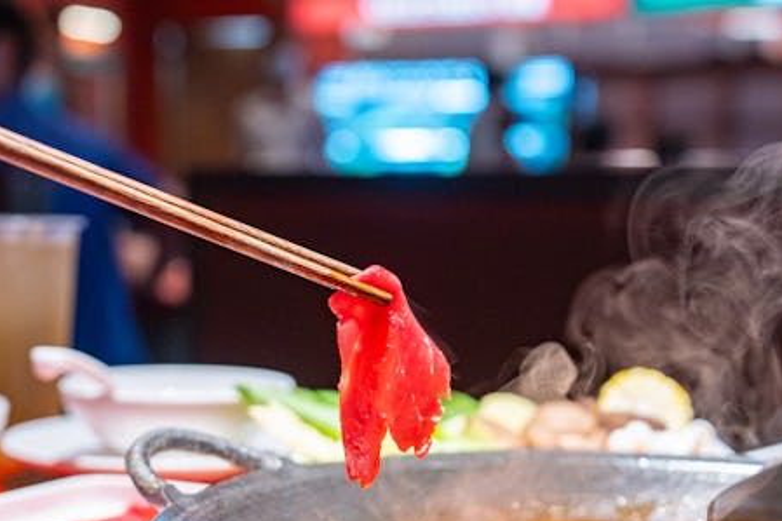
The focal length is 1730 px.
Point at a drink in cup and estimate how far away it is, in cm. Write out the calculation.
Pixel: (7, 298)
Endpoints: (6, 215), (11, 420)
Apparent span = √((11 − 6)² + (420 − 215)²) = 205 px
Actual span ≈ 12.6 cm
Depth = focal length × actual span / apparent span = 1730 × 12.6 / 205 = 106.3 cm
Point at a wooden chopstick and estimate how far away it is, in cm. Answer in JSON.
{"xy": [89, 180], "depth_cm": 54.4}
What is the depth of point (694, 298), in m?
1.061
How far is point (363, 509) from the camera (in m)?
0.725
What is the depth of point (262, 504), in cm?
66.5
